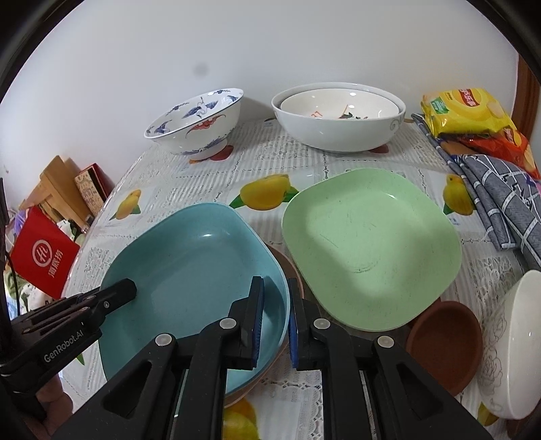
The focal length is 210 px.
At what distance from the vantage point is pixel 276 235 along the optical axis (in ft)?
0.655

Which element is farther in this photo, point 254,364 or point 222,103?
point 222,103

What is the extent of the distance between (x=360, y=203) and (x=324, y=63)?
284 millimetres

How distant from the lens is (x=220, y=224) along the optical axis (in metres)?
0.175

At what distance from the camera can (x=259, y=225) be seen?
0.210m

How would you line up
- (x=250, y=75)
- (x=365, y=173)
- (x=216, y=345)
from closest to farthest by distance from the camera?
(x=216, y=345)
(x=365, y=173)
(x=250, y=75)

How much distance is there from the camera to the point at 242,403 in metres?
0.113

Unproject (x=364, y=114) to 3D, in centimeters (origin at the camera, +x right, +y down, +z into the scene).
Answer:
(15.1, -19.6, 29.1)

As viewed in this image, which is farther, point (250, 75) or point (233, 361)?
point (250, 75)

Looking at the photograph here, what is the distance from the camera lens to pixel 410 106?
300mm

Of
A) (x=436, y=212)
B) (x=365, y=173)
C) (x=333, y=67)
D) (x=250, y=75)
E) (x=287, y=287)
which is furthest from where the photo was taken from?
(x=250, y=75)

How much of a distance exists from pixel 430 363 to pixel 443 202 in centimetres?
17.9

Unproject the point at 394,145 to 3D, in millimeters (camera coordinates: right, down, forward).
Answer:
(182, -130, 261)

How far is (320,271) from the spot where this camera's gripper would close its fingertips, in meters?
0.054

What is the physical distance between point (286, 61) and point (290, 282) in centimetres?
37.9

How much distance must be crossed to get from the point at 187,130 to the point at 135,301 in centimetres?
21.7

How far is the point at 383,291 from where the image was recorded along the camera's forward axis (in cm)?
14.6

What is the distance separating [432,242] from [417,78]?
34.5cm

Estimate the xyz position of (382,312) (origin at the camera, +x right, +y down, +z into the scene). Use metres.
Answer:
(0.077, 0.059, 0.126)

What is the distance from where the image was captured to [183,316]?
0.476 ft

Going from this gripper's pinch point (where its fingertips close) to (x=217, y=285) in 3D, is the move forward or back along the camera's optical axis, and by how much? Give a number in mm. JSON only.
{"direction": "forward", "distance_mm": 27}

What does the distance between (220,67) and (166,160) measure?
21.4 centimetres

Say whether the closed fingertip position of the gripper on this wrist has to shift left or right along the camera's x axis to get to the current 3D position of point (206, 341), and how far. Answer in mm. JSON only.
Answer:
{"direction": "left", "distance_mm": 26}

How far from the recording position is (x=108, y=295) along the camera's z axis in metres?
0.113

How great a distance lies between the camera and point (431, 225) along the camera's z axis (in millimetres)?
158

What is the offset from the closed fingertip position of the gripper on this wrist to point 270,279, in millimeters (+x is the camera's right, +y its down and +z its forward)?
(-4, -6, 0)

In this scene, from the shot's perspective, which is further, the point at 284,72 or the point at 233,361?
the point at 284,72
